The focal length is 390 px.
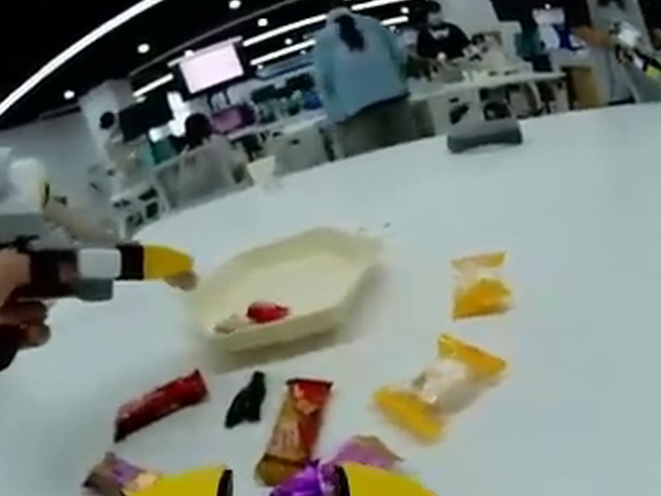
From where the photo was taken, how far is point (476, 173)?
629 millimetres

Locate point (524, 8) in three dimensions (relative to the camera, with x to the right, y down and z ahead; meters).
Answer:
(1.951, -2.361, 2.964)

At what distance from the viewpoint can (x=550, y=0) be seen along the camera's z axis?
3.823 meters

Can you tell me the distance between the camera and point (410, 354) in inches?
10.93

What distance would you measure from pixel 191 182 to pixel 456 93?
1887mm

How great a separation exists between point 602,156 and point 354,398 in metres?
0.606

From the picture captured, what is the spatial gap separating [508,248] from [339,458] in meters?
0.281

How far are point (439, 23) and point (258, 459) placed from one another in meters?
4.290

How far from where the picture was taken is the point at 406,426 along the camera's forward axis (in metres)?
0.215

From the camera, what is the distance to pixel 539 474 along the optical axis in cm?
15.5

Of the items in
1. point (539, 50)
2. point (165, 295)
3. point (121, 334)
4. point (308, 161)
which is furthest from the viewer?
point (539, 50)

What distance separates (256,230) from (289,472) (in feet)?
1.727

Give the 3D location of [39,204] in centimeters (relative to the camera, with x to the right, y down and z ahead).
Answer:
(-19.9, -3.6, 21.7)

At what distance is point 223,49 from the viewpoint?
2636 millimetres

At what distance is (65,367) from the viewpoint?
41.3cm

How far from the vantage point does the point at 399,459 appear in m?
0.181

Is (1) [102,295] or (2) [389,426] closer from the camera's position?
(2) [389,426]

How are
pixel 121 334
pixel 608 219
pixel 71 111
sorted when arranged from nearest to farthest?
1. pixel 608 219
2. pixel 121 334
3. pixel 71 111

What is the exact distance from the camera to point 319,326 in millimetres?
318

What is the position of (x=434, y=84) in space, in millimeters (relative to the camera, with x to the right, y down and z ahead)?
(858, -1328, 2909)

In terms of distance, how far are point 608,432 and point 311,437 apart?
179mm

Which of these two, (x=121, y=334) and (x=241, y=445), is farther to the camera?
(x=121, y=334)

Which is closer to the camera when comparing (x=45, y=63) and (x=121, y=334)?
(x=121, y=334)
